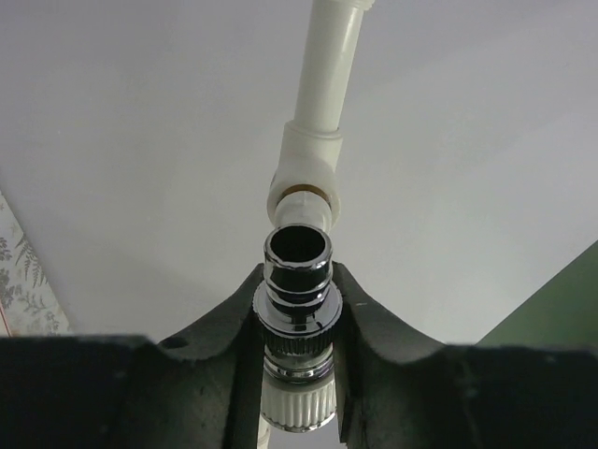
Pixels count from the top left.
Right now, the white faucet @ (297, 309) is 1.9 inches from the gripper tips.
